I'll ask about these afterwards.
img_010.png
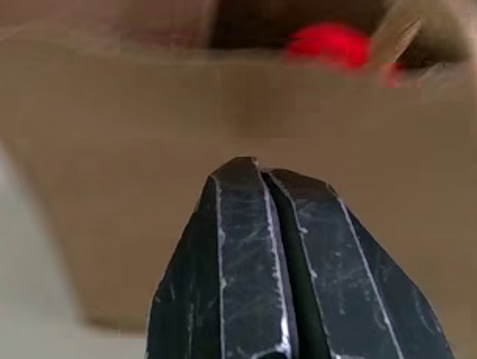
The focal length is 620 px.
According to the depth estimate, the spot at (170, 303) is 0.07 m from the camera.
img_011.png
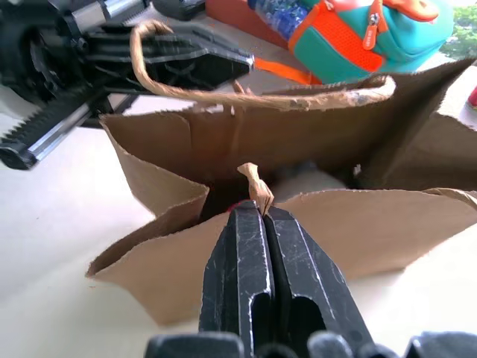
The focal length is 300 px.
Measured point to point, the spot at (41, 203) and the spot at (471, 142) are 0.36 m apart.
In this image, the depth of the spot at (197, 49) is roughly 0.14 m.
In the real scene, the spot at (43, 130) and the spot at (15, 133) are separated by 0.01 m, point to point.
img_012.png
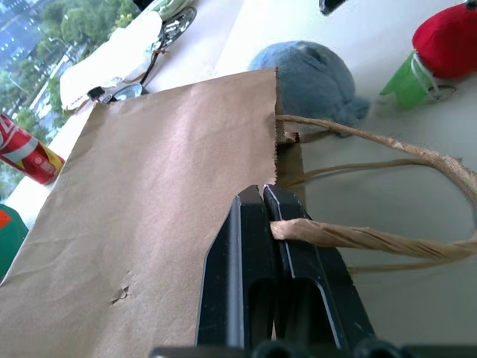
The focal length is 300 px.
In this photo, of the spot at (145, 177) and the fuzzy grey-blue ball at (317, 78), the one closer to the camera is the spot at (145, 177).
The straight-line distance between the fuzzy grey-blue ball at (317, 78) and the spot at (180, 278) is 0.16 m.
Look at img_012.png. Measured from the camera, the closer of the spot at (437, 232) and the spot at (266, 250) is the spot at (266, 250).
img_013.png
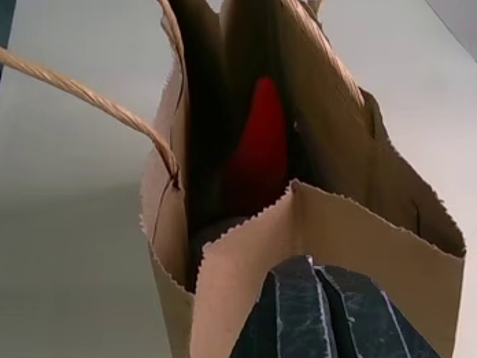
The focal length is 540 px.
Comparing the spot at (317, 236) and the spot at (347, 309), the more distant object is the spot at (317, 236).
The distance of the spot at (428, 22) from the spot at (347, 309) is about 0.48 m.
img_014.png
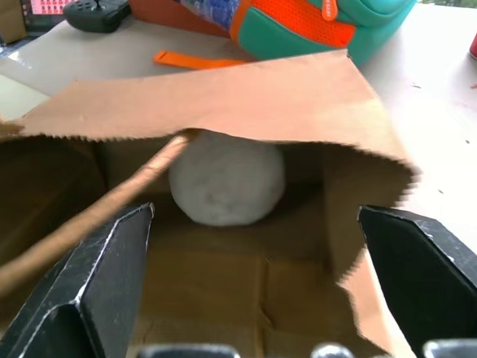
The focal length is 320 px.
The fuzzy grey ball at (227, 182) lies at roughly 0.19 m from the camera.
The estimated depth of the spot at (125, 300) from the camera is 0.07 m.
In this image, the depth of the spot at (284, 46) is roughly 0.30 m.
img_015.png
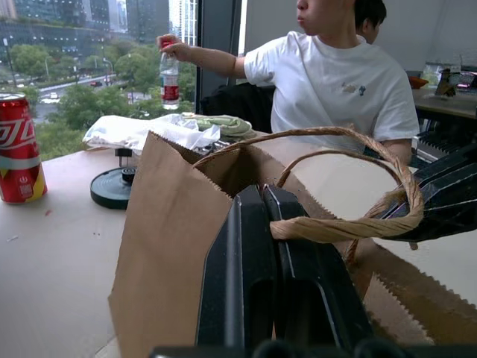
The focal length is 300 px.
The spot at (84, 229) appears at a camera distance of 0.36 m.
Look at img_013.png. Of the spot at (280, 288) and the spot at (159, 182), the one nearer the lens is the spot at (280, 288).
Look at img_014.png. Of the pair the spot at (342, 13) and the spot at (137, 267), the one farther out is the spot at (342, 13).
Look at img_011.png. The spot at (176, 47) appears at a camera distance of 0.14 m.
